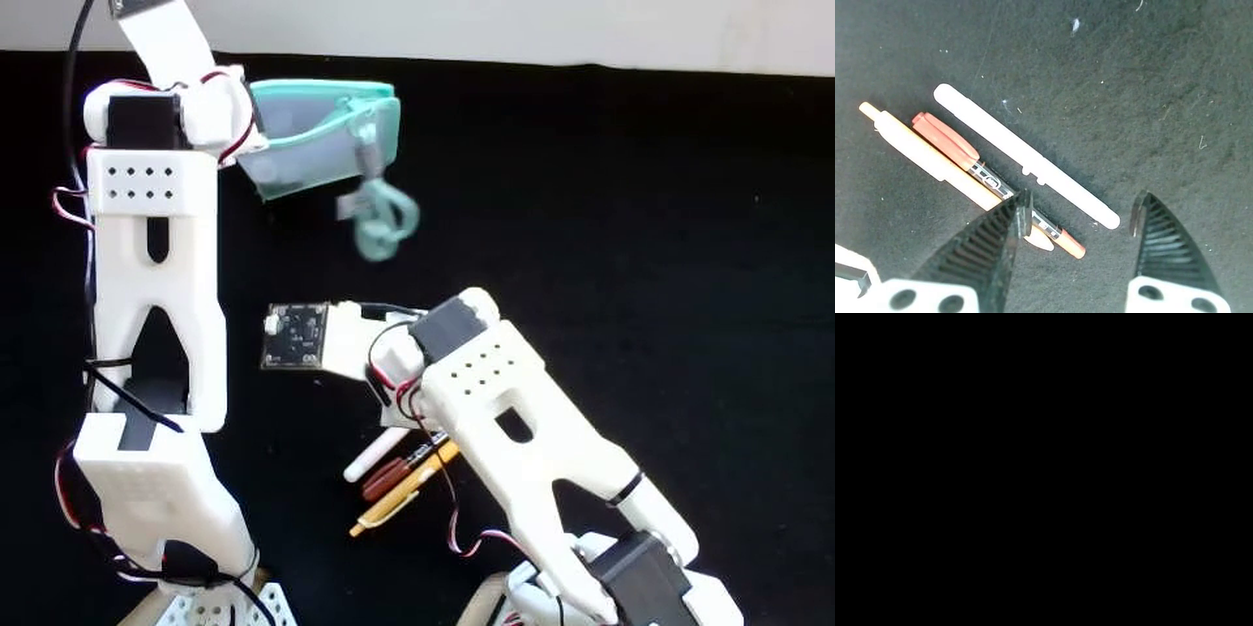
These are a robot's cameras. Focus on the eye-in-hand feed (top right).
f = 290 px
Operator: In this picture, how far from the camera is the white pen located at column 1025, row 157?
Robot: Roughly 18.8 centimetres from the viewpoint.
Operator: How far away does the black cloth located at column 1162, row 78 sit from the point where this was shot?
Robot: Looks like 18.7 centimetres.
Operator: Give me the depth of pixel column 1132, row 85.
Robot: Looks like 18.5 centimetres.
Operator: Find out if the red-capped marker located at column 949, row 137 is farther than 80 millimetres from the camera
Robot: yes
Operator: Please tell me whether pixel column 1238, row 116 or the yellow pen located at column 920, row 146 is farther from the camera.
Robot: Pixel column 1238, row 116 is more distant.
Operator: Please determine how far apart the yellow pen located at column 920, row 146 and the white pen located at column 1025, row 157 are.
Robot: Somewhere around 6.1 centimetres.
